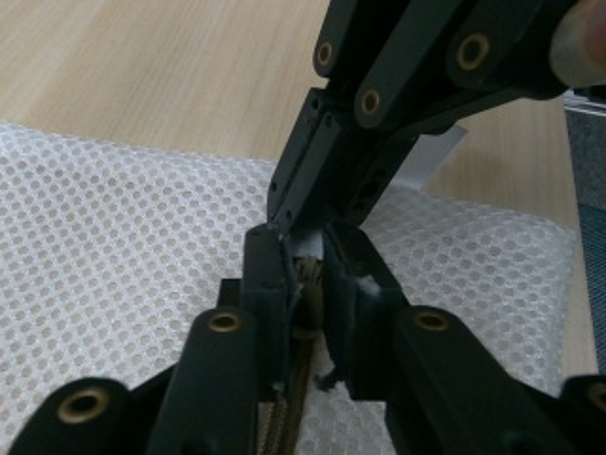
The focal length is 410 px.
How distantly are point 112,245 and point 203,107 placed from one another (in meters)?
0.06

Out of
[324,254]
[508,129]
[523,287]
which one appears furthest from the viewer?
[508,129]

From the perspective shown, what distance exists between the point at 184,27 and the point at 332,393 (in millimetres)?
151

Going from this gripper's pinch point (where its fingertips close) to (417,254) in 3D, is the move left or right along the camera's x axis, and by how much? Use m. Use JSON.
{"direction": "right", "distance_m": 0.032}

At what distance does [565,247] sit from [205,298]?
0.330 ft

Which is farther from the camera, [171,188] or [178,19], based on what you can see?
[178,19]

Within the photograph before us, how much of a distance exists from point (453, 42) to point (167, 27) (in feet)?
0.46

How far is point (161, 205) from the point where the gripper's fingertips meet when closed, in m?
0.05

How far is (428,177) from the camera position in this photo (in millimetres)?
132

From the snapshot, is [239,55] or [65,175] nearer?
[65,175]

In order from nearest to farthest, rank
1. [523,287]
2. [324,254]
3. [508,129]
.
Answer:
[324,254]
[523,287]
[508,129]

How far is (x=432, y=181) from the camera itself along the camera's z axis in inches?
5.44

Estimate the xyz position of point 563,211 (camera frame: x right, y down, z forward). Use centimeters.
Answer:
(8.3, -0.5, 13.8)

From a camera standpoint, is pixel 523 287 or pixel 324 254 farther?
pixel 523 287

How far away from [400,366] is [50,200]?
0.11 meters

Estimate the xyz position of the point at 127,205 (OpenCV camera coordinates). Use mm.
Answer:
(-54, -7, 123)

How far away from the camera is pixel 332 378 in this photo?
0.322 feet

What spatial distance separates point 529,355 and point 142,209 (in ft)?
0.37

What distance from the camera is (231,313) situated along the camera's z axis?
6.6cm

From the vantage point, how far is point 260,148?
5.56 inches

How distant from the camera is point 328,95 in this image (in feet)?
0.31

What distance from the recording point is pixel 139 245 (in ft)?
0.38

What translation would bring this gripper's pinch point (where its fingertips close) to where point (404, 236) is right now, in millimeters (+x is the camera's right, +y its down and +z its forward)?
(29, -5, 7)

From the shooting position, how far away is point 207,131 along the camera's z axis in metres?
0.14

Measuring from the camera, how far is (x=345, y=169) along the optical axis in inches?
3.79

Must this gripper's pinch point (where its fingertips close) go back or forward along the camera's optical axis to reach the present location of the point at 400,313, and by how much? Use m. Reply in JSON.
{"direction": "back", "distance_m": 0.046}

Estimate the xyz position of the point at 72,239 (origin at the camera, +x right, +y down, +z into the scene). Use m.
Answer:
(-0.068, 0.004, 0.116)
